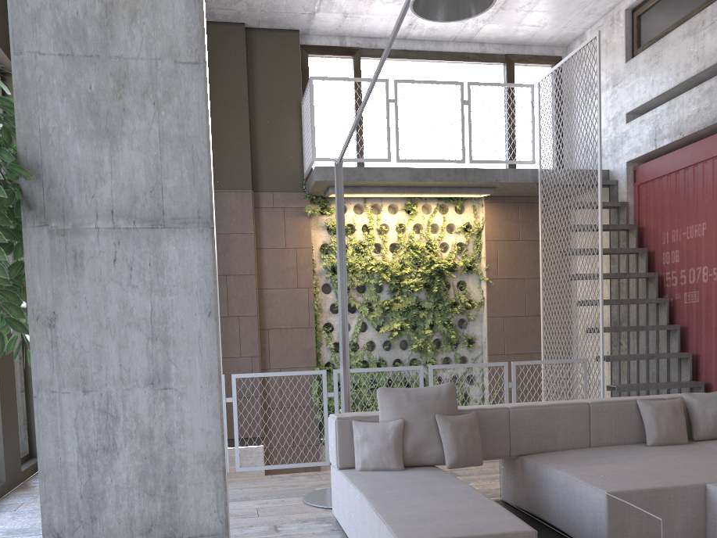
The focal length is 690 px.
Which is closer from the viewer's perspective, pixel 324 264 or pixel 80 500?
pixel 80 500

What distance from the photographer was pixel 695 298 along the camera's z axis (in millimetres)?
7249

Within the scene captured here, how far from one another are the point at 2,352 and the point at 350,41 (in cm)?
836

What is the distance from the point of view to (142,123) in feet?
5.18

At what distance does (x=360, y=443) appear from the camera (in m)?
4.40

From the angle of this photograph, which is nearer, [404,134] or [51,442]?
[51,442]

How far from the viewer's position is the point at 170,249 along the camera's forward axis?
5.12 feet

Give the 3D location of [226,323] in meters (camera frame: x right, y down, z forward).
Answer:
(-1.62, 0.66, 8.38)

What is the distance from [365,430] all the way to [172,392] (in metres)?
3.03

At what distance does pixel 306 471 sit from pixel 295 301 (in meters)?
2.17

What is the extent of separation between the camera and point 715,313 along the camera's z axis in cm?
694

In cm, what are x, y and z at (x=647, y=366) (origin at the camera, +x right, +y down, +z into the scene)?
(331, 111, 778)

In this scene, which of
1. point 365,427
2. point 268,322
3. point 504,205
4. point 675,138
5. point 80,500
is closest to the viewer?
point 80,500

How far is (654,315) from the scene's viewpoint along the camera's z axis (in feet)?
25.3

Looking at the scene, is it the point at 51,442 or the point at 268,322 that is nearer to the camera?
the point at 51,442

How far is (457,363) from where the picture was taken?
358 inches

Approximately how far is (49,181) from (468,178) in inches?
282

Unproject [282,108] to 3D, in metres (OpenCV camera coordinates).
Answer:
(-0.94, -1.96, 8.92)

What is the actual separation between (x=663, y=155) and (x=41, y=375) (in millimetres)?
7989

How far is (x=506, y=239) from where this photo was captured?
9272 millimetres

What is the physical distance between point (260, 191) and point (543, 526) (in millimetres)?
5733

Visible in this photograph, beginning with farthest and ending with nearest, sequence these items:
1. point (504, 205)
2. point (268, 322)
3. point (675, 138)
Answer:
point (504, 205) > point (268, 322) > point (675, 138)

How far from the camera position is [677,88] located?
7.65 meters
